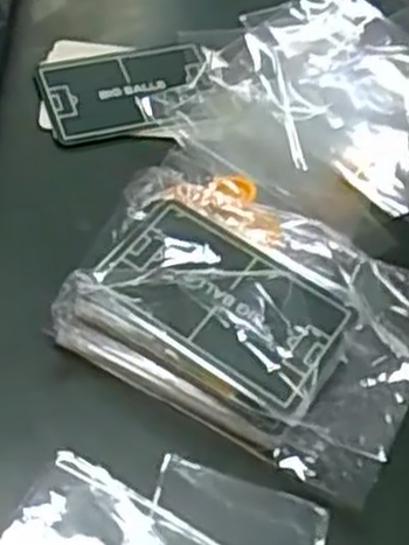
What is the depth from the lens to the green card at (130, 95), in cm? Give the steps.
Opposite edges: (38, 90), (204, 61)
Actual span across the view ≈ 8.0 cm
Span in the image = √((204 - 38)² + (90 - 61)²) = 169 px
Focal length ≈ 880 px
Distance from the camera = focal length × actual span / span in the image = 880 × 8.0 / 169 = 41.7 cm
